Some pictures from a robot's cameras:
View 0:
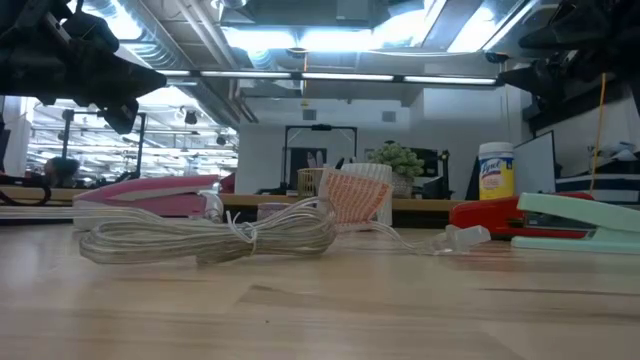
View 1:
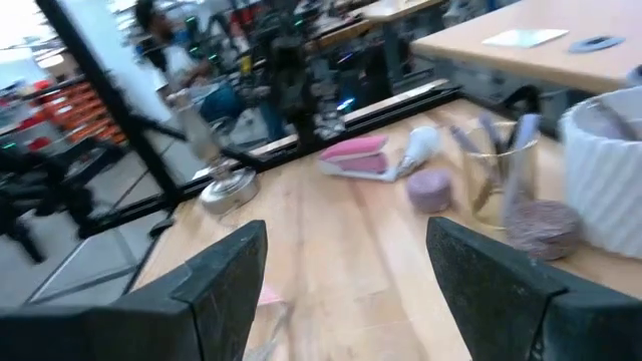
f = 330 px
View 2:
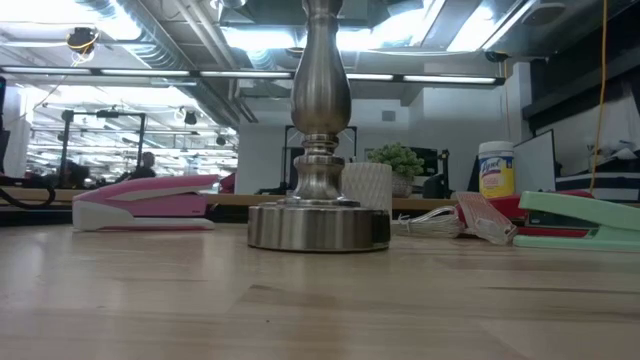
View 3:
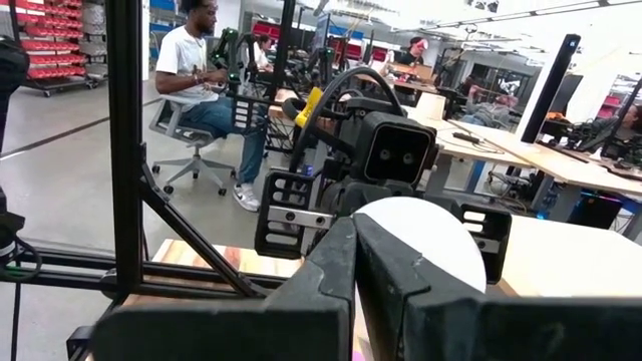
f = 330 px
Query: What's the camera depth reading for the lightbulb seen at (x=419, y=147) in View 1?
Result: 20.8 inches
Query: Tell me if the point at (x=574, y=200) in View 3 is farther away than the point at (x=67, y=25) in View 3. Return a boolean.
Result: false
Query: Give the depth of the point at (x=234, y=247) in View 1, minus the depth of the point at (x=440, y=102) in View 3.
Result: -102.3 inches
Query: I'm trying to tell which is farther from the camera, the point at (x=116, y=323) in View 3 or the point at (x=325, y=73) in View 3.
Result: the point at (x=325, y=73) in View 3
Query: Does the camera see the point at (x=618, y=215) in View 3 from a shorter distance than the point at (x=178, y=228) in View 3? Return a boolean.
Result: false
